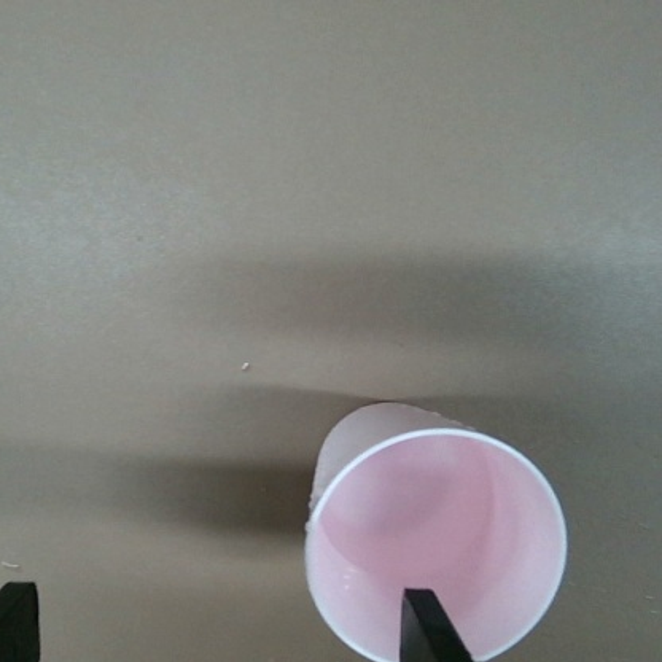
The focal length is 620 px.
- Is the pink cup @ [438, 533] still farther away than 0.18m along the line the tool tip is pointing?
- nope
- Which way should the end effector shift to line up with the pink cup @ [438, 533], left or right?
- That's right.
